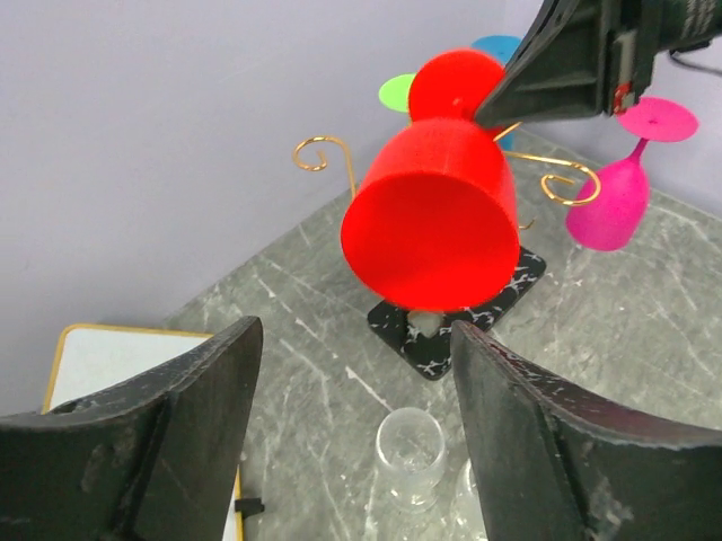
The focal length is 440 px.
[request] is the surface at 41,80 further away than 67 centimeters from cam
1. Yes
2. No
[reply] 2. No
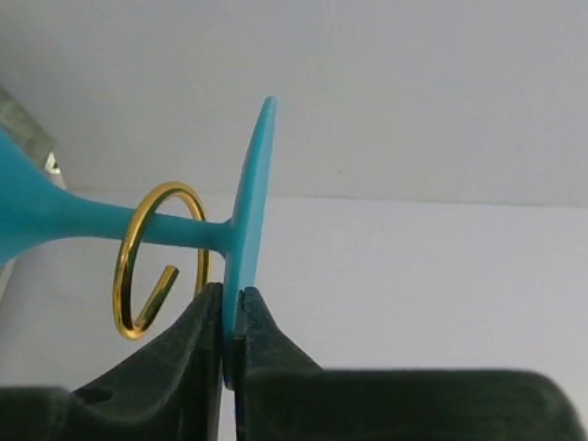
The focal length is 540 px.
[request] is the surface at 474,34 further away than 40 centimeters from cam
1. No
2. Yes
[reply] 1. No
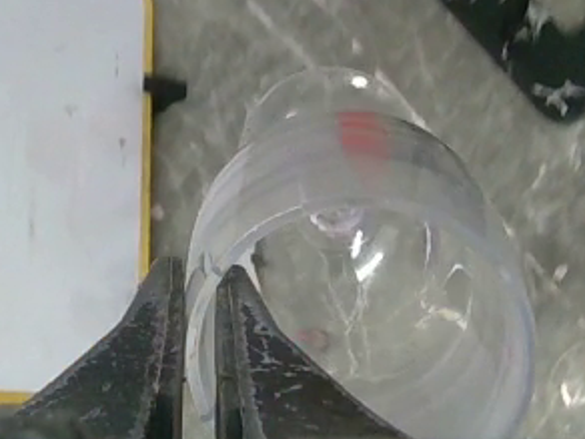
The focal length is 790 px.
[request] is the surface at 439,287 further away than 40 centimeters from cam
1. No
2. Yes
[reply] 1. No
